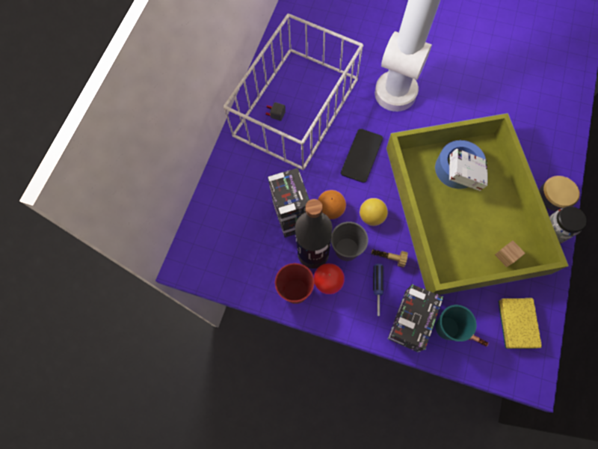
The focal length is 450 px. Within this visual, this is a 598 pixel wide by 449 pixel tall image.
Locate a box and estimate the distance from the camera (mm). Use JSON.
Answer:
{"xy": [288, 198], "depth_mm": 977}

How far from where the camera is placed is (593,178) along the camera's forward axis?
1527 millimetres

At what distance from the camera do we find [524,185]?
1.096 meters

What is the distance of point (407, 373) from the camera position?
69.46 inches

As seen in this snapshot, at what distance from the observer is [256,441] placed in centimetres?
169.7

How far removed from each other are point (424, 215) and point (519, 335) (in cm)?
34.3

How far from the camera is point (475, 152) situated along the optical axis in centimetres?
112.7

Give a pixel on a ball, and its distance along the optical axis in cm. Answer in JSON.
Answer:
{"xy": [373, 212], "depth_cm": 106.6}

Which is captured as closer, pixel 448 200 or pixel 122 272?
pixel 448 200

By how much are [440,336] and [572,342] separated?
608mm

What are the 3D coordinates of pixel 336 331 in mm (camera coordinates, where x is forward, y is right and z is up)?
(1037, 86, -244)

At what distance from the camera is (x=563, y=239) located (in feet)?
3.425

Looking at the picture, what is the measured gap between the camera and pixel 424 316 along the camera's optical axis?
968 mm

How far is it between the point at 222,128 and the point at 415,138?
0.510 m

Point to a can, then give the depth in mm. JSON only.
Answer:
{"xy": [559, 193], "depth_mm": 1101}

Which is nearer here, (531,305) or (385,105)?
(531,305)

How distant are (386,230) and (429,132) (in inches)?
10.56

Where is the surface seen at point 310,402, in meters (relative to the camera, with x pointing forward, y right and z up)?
(1.738, 0.044, -0.680)

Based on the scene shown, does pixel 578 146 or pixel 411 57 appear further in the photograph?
pixel 578 146

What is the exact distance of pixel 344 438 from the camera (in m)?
1.692
